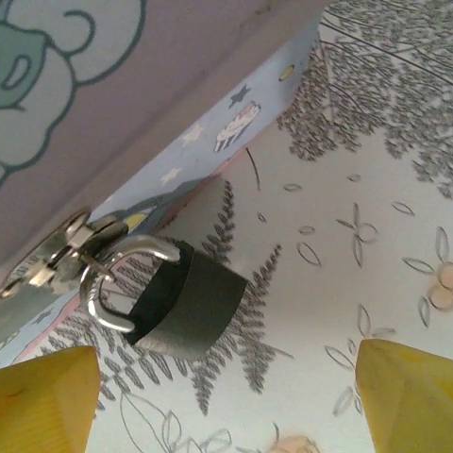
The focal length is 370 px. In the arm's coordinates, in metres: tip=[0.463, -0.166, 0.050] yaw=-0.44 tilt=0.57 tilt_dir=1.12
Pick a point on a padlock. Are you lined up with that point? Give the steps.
Padlock: at (184, 300)
Where the gripper would land: (226, 338)
Offset right in the image ≈ -0.011 m
Offset up in the image ≈ 0.016 m
Image right, in the arm's axes = (cos(yaw), sin(yaw)) = (cos(-0.44), sin(-0.44)) = (0.905, -0.426)
Image up, in the arm's axes = (-sin(yaw), cos(yaw)) = (0.426, 0.905)
Move = offset right × image right + offset up × image up = -0.011 × (0.905, -0.426) + 0.016 × (0.426, 0.905) = (-0.003, 0.019) m
Goal = tip + move = (0.463, -0.166) + (-0.003, 0.019) = (0.460, -0.147) m
Distance to move = √((-0.003)² + 0.019²) = 0.019 m
Lined up (within 0.02 m)? 0.019 < 0.02, so yes
